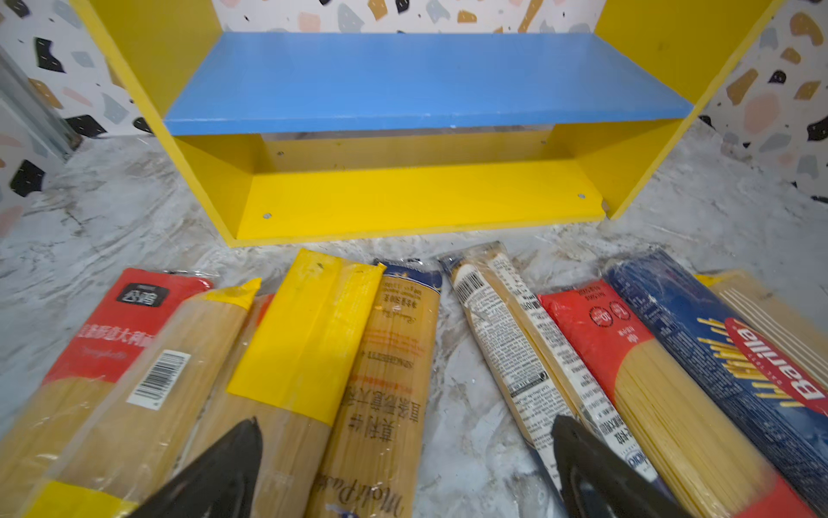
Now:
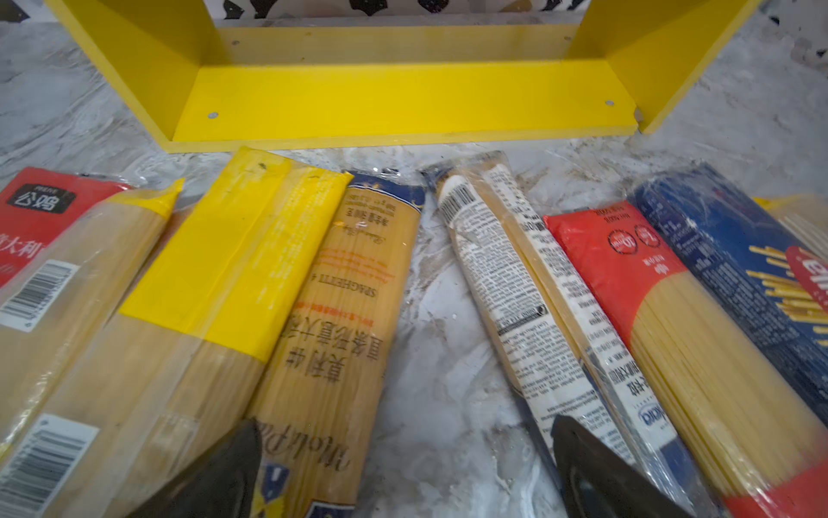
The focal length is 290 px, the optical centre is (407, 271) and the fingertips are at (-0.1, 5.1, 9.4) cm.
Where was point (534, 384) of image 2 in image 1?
[542, 437]
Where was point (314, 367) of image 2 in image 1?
[371, 429]
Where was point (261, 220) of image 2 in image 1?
[324, 311]
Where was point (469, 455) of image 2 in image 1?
[495, 500]
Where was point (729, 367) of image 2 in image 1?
[691, 417]
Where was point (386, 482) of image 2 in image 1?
out of view
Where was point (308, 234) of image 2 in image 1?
[358, 319]
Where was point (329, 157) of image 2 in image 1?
[361, 246]
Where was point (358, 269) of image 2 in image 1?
[397, 346]
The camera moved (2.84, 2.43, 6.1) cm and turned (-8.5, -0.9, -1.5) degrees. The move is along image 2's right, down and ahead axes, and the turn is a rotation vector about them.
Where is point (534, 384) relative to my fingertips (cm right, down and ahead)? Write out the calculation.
In image 1: (542, 437)
Lens distortion: small
With the camera's turn undone = (542, 437) rotated by (8.5, 0.9, 1.5) degrees = (534, 388)
Disparity in y = 388 - 384 = 4 px, too small to triangulate
Depth ≈ 17.6 cm
Right of the camera ≈ 7.7 cm
Down from the camera ≈ 6.4 cm
Offset = (right, down, depth) - fingertips = (7.7, 6.4, 17.6) - (-0.1, 5.1, 9.4) = (7.8, 1.3, 8.2) cm
Would the fingertips close on that exact spot? no
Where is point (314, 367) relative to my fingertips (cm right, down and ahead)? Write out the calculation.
In image 1: (371, 429)
Lens distortion: small
With the camera's turn undone = (371, 429) rotated by (8.5, 0.9, 1.5) degrees = (374, 376)
Disparity in x = 374 - 314 = 60 px
Pixels from centre = 374 - 407 = -33 px
Depth = (focal length × move right - pixels from centre × move ahead) / disparity = (290 × 2.84 - (-33) × 6.1) / 60 = (823.6 - (-201.3)) / 60 = 1024.9 / 60 = 17.1 cm
Right of the camera ≈ -5.5 cm
Down from the camera ≈ 5.2 cm
Offset = (right, down, depth) - fingertips = (-5.5, 5.2, 17.1) - (-0.1, 5.1, 9.4) = (-5.4, 0.1, 7.7) cm
Would the fingertips close on that exact spot? no
